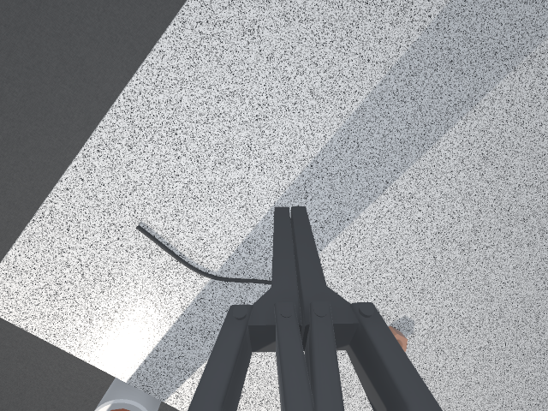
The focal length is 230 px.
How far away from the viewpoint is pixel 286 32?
0.310m

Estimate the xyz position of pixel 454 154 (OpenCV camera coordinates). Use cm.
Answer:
(28.1, -7.9, 36.2)

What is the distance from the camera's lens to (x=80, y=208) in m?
0.318

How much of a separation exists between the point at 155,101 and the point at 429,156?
0.404 m

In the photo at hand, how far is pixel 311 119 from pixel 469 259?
0.357 m

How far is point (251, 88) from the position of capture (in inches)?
12.45

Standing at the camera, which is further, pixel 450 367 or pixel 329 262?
pixel 450 367

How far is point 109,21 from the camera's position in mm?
844

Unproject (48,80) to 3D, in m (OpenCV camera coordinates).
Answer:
(-0.828, -0.457, 0.854)

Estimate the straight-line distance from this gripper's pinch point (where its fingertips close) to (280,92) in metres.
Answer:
0.253

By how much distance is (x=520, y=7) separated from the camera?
1.105ft

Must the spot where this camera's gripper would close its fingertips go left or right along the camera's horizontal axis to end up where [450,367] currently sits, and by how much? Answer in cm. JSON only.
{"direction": "right", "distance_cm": 31.7}

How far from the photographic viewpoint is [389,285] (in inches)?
15.24

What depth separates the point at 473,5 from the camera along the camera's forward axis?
12.98 inches

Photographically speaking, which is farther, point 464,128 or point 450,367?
point 450,367

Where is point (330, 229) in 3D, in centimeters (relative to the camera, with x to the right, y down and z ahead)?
(8.8, 3.6, 36.1)

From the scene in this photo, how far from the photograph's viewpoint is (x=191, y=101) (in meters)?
0.311

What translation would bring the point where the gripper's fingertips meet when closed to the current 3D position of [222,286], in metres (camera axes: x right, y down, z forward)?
(-0.088, 0.115, 0.227)

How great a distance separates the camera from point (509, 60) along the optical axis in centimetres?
34.8

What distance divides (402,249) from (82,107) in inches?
45.16

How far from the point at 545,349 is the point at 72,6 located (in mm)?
1622

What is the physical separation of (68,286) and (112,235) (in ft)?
0.325

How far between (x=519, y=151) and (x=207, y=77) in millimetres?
493

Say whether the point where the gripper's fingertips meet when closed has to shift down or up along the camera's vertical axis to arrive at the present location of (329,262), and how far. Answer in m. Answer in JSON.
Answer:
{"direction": "down", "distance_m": 0.081}

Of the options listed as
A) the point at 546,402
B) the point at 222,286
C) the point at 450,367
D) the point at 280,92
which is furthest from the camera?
the point at 546,402

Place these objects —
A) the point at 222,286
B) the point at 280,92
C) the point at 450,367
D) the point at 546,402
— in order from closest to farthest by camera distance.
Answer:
the point at 280,92 → the point at 222,286 → the point at 450,367 → the point at 546,402
